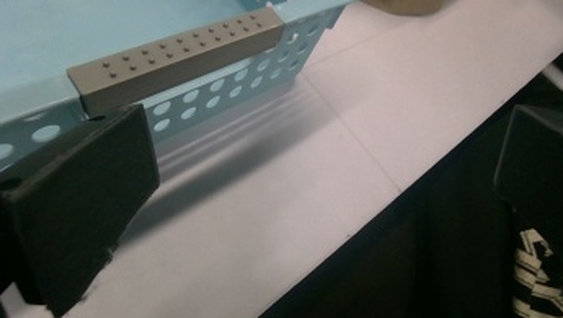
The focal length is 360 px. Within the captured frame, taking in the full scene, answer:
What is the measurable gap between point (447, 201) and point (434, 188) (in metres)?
0.012

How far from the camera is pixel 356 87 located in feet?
0.830

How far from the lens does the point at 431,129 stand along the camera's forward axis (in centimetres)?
25.5

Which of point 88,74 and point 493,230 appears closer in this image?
point 88,74

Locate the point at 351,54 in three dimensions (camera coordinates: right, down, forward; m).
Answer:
(0.054, -0.080, 0.267)

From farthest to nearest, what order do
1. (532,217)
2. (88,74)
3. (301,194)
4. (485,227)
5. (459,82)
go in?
(459,82)
(485,227)
(301,194)
(88,74)
(532,217)

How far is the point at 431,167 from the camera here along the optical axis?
24.0 cm

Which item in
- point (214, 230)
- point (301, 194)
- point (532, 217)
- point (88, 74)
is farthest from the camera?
point (301, 194)

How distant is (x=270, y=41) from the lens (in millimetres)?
146

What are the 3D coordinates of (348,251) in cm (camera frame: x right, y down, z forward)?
(3.8, 5.2, 19.7)

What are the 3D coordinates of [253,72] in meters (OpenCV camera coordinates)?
(-0.014, -0.046, 0.188)

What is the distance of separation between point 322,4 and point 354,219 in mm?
119

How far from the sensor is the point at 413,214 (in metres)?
0.219

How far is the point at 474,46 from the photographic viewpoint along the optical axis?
318 mm

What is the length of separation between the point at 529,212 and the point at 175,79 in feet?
0.375

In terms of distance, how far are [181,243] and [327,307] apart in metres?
0.080

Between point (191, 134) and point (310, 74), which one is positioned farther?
point (310, 74)

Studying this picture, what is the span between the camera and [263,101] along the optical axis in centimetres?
22.5

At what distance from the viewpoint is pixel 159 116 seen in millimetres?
167

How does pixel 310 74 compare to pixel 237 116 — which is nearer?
pixel 237 116

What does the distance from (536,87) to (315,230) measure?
0.937ft

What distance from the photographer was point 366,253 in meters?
0.200

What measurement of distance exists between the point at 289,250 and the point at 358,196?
0.055 meters
